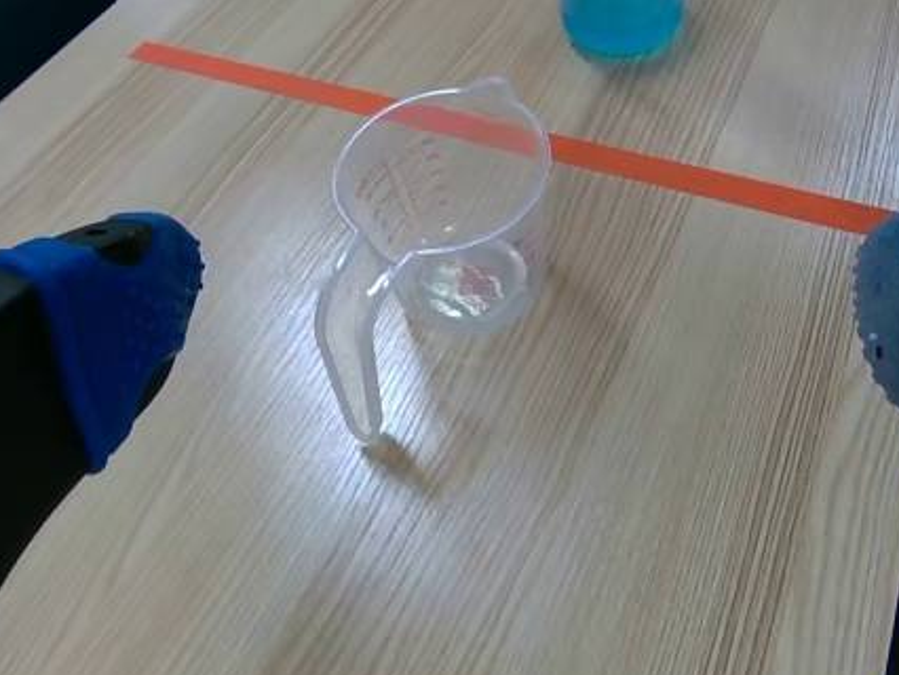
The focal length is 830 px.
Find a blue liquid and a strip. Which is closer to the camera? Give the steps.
Blue liquid: at (621, 9), depth ≈ 48.2 cm
Strip: at (720, 186), depth ≈ 43.1 cm
Depths: 43.1 < 48.2
Closer: strip
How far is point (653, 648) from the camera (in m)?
0.30
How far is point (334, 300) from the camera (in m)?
0.33
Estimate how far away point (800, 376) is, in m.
0.35
